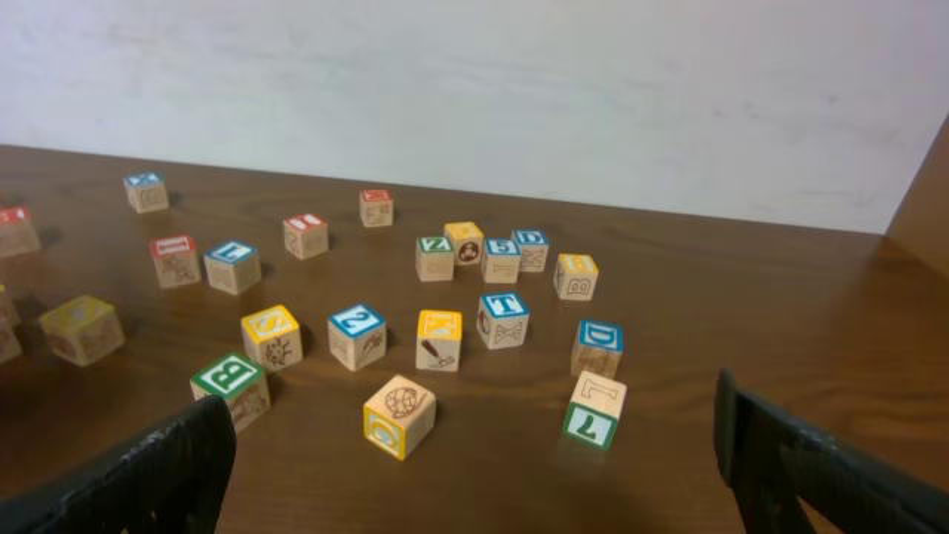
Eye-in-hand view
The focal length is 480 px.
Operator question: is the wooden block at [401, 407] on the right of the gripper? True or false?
False.

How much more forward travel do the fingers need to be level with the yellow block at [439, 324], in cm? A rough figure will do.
22 centimetres.

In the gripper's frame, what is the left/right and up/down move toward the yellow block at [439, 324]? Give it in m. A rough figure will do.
0.02 metres left / 0.11 metres down.

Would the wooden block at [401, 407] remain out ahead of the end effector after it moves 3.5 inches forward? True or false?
True.

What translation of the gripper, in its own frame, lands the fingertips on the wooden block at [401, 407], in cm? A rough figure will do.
4 centimetres left / 11 centimetres down / 14 centimetres forward.

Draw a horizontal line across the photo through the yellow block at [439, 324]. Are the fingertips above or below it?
Below.

